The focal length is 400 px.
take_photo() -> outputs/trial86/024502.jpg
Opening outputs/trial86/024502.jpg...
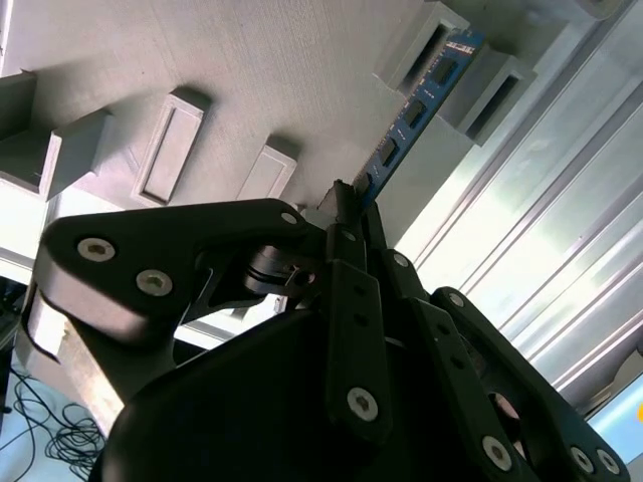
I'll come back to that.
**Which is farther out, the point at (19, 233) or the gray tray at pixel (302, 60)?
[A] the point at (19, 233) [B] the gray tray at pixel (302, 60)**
A

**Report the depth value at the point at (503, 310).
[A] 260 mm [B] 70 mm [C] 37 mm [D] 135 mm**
A

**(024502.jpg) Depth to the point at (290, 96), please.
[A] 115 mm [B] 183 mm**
B

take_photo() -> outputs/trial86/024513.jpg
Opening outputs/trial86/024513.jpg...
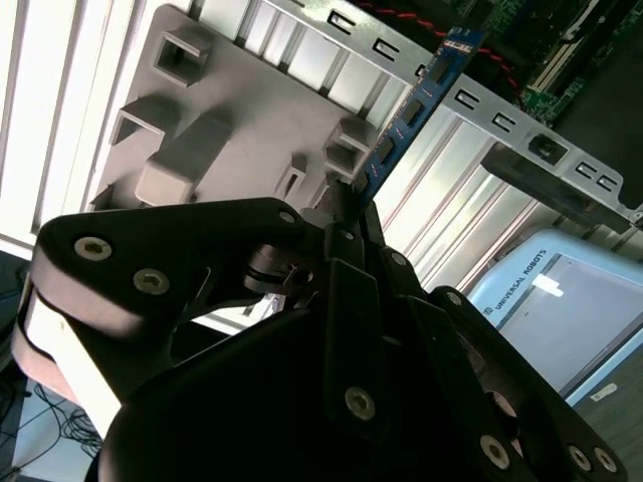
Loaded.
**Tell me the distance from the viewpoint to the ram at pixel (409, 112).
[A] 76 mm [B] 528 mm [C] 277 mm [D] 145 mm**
D

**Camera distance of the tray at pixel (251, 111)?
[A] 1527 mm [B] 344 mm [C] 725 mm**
B

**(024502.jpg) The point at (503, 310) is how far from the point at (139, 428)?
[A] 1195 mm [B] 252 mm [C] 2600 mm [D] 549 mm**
B

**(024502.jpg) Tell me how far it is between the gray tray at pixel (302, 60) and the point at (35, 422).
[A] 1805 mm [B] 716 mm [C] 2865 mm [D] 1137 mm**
A

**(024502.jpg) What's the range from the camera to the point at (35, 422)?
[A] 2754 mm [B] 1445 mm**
B

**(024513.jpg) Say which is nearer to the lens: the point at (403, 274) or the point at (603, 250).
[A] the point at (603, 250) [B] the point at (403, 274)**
B

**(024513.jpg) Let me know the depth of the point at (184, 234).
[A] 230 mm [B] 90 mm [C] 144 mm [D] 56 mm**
B

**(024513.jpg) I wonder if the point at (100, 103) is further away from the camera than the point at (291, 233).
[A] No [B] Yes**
B

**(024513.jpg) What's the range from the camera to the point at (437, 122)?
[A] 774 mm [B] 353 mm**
B

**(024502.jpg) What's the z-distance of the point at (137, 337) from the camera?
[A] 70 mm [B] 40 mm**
A

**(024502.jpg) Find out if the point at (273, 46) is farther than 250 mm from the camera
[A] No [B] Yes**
A

